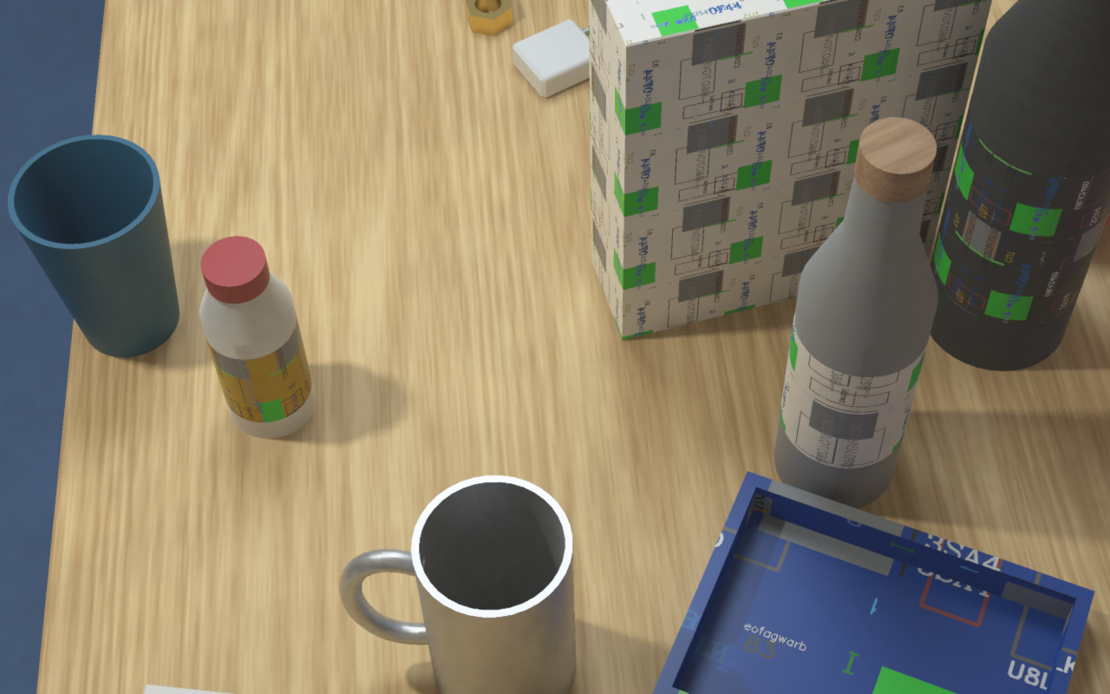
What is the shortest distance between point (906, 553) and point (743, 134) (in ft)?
0.698

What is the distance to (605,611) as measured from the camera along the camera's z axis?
0.815 m

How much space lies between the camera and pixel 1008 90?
0.748 meters

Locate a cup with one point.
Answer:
[112, 270]

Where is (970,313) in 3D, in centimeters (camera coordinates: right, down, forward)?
(20.9, -1.7, 86.3)

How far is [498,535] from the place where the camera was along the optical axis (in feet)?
2.501

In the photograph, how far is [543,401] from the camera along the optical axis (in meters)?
0.886

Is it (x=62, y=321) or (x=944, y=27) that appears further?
(x=62, y=321)

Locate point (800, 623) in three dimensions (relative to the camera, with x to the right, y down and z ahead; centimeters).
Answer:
(11.5, 12.9, 80.5)

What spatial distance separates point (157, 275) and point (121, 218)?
50mm

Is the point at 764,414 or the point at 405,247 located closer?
the point at 764,414

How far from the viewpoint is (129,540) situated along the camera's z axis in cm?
84.3

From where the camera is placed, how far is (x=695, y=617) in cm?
78.4

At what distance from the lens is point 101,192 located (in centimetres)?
88.5

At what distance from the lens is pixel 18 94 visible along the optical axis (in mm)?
1947

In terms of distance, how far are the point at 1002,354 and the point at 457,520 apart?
311mm

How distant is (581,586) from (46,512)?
94.2 centimetres

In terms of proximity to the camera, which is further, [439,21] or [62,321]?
[62,321]

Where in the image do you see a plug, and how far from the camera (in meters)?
(554, 57), 1.007 meters
